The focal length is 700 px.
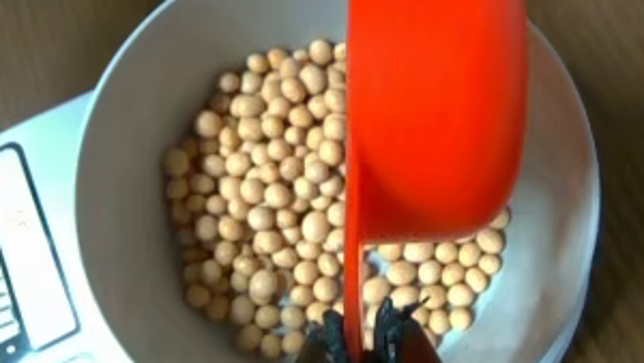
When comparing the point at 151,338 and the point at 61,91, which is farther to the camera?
the point at 61,91

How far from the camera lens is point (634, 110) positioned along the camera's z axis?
0.241 m

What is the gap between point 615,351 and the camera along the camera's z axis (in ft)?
0.732

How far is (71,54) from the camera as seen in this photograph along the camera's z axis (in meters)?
0.264

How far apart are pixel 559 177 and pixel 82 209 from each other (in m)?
0.112

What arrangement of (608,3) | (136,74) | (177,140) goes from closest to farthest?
(136,74), (177,140), (608,3)

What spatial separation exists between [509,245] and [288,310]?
62 millimetres

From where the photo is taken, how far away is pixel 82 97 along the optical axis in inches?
9.29

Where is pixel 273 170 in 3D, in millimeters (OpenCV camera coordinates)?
(-13, -3, 189)

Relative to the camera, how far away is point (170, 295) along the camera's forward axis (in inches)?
7.24

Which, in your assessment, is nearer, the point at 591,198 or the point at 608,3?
the point at 591,198

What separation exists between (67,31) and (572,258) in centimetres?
20.5

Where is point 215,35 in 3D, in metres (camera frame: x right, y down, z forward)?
(-0.028, -0.039, 0.185)

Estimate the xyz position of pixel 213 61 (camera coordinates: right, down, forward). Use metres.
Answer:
(-0.029, -0.033, 0.191)

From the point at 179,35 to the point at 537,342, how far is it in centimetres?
11.3

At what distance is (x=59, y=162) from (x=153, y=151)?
0.060 metres

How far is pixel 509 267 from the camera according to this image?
184mm

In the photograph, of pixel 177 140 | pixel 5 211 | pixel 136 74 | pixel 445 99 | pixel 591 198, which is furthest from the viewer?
pixel 5 211

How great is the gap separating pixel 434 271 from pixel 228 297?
0.185 ft

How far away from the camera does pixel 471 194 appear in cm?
10.8

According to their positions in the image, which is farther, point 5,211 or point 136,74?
point 5,211

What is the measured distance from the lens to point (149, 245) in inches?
7.23

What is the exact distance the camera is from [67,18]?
0.268m
